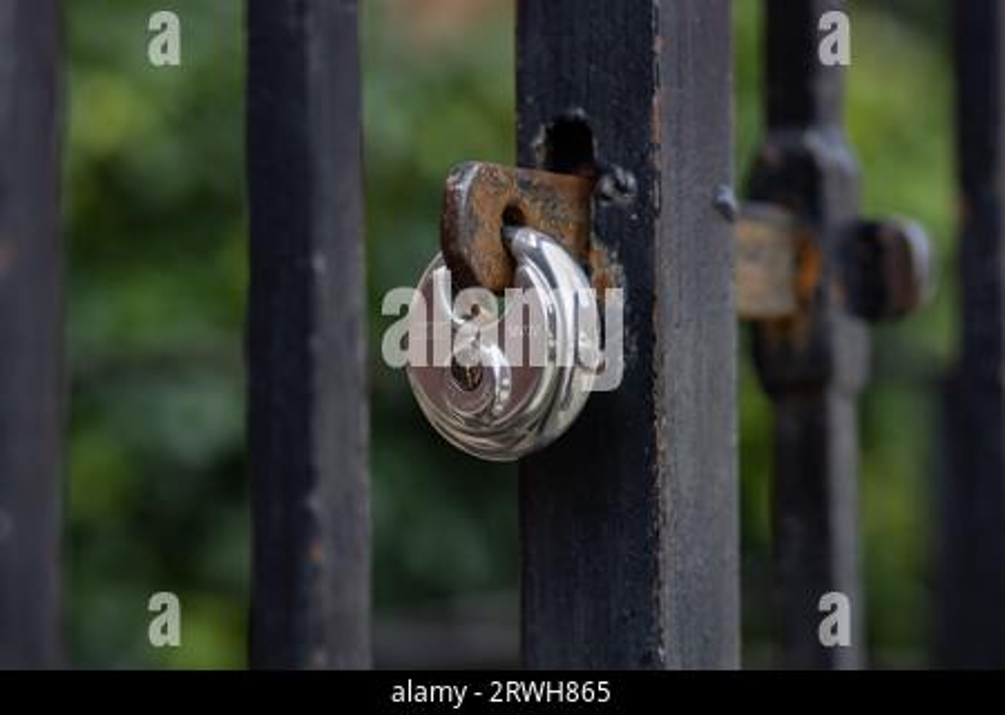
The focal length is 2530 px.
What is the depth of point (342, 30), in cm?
94.6
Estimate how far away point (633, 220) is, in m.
0.790
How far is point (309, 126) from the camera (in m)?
0.935
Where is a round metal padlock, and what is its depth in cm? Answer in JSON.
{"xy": [505, 351], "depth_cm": 75.0}
